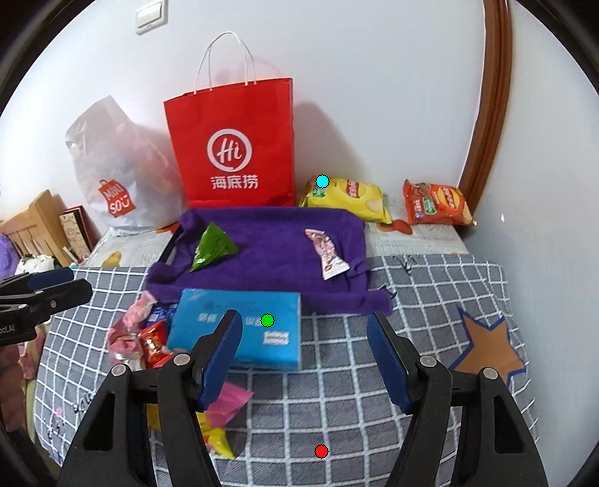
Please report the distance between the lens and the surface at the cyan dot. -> Around 47.7 centimeters
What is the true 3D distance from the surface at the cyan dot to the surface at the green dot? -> Around 33.7 centimeters
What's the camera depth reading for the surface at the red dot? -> Around 17.9 centimeters
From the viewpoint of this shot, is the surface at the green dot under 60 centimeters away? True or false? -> True
